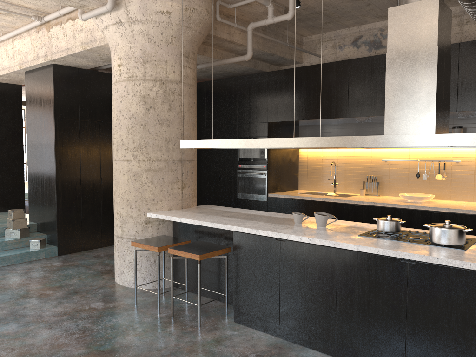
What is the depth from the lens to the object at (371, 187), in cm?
680.7
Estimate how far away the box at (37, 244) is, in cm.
647.3
